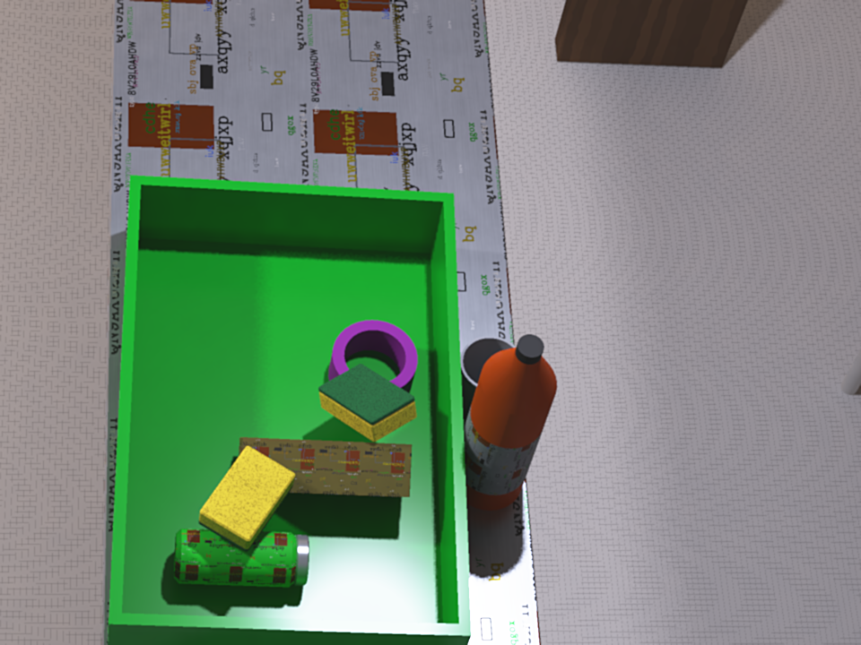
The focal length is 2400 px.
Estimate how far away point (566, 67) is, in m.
4.245
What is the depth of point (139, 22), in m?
3.205
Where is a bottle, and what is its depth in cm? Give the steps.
Position in the image: (507, 423)
Edges: (470, 410), (541, 433)
Size in the image = sqrt((541 - 470)^2 + (433 - 410)^2) = 75 px
Actual size ≈ 8.5 cm
Depth = focal length * actual size / size in the image = 2400 * 8.5 / 75 = 272.0 cm
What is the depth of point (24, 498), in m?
3.653
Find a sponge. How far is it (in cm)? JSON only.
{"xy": [368, 402], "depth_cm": 281.2}
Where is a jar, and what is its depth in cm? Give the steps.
Position in the image: (239, 565)
Edges: (174, 555), (308, 560)
Size in the image = sqrt((308 - 174)^2 + (560 - 555)^2) = 134 px
Actual size ≈ 15.4 cm
Depth = focal length * actual size / size in the image = 2400 * 15.4 / 134 = 275.8 cm
